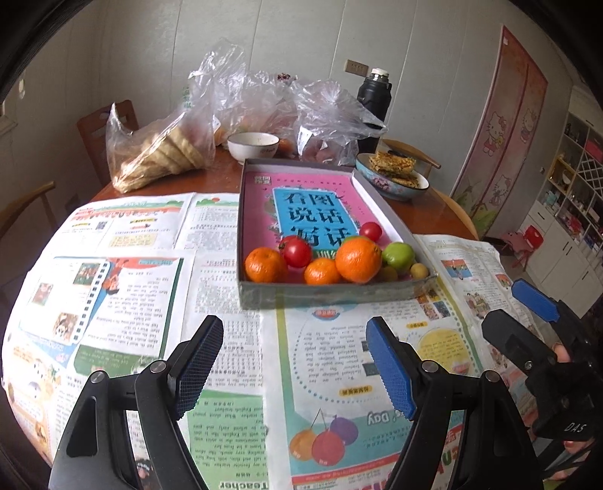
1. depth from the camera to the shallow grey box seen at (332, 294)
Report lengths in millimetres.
About 221 mm.
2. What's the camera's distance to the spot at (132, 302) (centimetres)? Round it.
About 20 cm.
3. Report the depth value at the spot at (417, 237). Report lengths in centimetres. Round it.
About 37 cm.
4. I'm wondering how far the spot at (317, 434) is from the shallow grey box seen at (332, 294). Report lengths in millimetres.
About 129 mm.
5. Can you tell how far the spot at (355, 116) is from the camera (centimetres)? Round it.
About 47 cm.
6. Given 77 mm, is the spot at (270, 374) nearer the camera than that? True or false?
False.
